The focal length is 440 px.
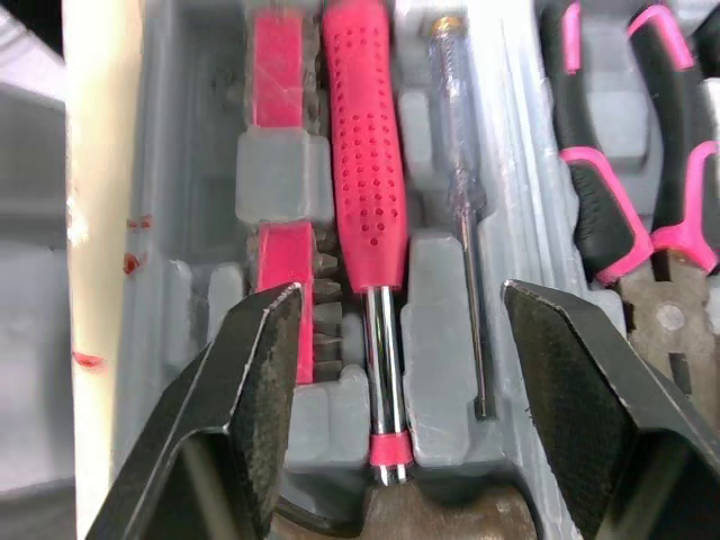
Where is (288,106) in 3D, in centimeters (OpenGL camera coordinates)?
(-2.2, 5.1, -13.6)

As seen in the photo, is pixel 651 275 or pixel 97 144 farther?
pixel 97 144

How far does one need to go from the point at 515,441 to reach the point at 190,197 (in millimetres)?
120

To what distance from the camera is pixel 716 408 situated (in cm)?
12.3

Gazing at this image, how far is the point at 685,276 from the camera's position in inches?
4.98

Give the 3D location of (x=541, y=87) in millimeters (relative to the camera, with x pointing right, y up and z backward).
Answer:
(57, 57, -135)

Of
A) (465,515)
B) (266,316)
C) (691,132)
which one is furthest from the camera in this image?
(691,132)

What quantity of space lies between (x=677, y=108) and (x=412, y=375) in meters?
0.119

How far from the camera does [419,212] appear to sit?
0.134 metres

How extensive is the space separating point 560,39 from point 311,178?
0.308 feet

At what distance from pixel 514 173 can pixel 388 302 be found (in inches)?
2.12

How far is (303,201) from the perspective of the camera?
0.130 meters

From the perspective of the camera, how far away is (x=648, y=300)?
12.6cm

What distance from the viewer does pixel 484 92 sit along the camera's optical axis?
0.454ft

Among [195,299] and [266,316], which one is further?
[195,299]

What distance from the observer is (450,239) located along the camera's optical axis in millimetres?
130

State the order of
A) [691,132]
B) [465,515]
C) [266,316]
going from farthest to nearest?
[691,132]
[465,515]
[266,316]

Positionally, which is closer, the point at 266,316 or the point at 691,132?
the point at 266,316

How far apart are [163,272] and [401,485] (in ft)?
0.290

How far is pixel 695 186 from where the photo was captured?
13.0 cm

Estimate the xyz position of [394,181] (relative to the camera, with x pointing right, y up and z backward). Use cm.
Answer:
(1.0, 2.6, -13.0)

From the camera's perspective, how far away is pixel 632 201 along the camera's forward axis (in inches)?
5.22

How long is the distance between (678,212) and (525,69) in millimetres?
63
